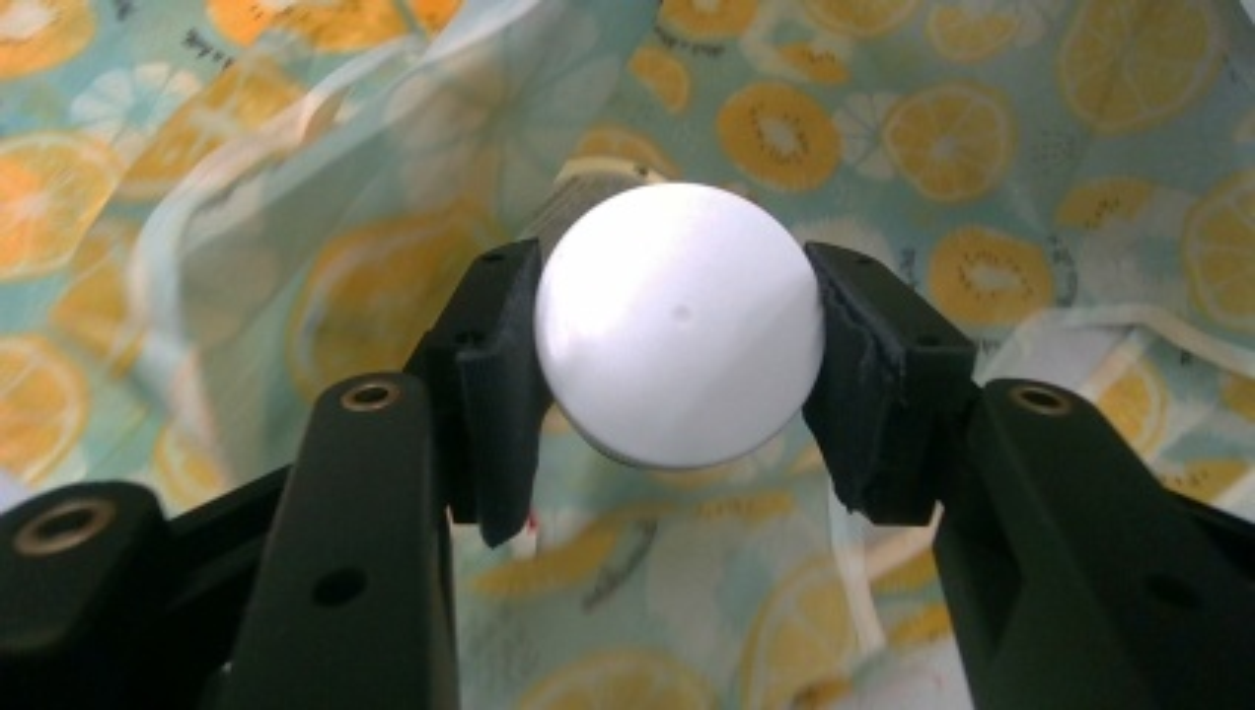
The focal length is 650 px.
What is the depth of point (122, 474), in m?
0.177
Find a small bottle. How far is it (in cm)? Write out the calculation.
Position in the image: (676, 323)
Endpoints: (537, 326), (821, 326)
Span in the image = 821 − 537 = 284 px
Real span ≈ 3.7 cm
Distance = focal length × real span ÷ span in the image = 650 × 3.7 ÷ 284 = 8.5 cm
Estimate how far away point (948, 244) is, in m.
0.237
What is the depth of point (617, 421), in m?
0.079
